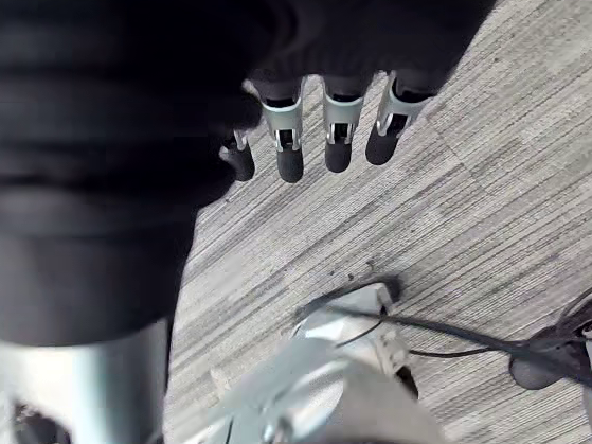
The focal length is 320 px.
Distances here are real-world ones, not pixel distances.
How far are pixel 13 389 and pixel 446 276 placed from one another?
572mm

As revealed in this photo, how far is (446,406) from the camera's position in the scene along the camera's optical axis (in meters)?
0.590

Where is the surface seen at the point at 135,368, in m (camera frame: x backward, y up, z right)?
(-0.064, -0.029, -0.032)

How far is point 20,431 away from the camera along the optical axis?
2.83 inches

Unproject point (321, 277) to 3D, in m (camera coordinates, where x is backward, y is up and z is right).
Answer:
(-0.590, -0.102, 0.047)

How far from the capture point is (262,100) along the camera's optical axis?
132 mm

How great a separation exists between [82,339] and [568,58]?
2.224 feet

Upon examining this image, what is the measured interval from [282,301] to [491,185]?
0.414 meters

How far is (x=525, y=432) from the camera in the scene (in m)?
0.560

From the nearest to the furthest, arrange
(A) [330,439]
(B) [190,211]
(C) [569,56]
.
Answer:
(B) [190,211]
(A) [330,439]
(C) [569,56]

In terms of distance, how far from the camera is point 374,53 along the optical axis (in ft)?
0.268

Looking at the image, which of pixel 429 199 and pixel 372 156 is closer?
pixel 372 156

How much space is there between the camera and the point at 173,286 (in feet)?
0.216

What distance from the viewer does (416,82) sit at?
0.340 ft

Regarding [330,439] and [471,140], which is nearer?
[330,439]

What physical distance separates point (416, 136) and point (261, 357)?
1.645 ft

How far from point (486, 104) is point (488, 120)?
1.02 inches

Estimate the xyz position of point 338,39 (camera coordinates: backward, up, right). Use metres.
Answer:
(-0.073, 0.040, 0.009)

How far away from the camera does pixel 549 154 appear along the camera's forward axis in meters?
0.496

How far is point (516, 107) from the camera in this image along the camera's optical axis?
50.8cm

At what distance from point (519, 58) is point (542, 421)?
62.1cm

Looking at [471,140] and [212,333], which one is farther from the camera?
[212,333]

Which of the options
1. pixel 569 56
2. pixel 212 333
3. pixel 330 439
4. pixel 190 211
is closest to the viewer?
pixel 190 211
